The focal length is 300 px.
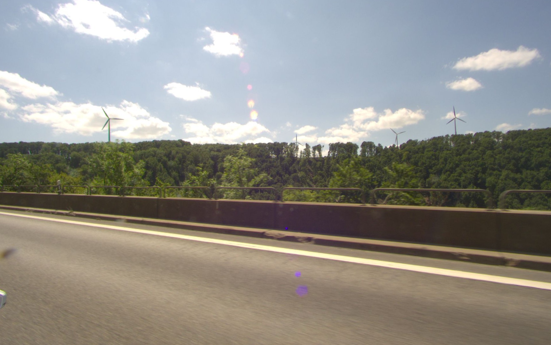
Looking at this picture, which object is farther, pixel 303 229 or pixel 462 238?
pixel 303 229

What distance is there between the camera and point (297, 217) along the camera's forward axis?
26.0ft

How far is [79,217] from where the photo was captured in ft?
39.1

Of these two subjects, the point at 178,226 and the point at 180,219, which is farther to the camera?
the point at 180,219

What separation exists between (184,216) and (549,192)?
942cm

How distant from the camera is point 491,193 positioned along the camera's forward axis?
19.5 feet

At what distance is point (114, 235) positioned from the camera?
8052mm

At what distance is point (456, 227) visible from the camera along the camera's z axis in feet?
20.0

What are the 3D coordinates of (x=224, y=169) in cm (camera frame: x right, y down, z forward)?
(-260, -13, 1521)

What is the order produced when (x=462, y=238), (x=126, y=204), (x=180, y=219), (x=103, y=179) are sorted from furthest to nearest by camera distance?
(x=103, y=179)
(x=126, y=204)
(x=180, y=219)
(x=462, y=238)

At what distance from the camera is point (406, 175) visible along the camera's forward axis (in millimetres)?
14244

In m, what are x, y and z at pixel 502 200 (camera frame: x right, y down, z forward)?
(4.41, 0.52, 5.87)

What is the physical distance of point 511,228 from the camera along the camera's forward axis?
5.65 meters

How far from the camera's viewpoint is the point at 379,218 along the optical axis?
6.87 meters

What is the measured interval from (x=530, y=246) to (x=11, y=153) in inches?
2555

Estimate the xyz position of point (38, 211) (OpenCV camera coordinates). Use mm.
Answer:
(-11315, 1800, 14058)

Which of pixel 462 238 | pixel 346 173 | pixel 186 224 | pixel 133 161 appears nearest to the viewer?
pixel 462 238

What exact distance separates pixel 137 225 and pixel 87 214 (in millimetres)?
3811

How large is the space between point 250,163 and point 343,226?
29.7 ft

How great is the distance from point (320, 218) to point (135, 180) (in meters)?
18.8

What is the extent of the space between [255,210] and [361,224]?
306cm

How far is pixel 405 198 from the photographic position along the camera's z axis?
14.8 meters

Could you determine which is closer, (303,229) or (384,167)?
(303,229)
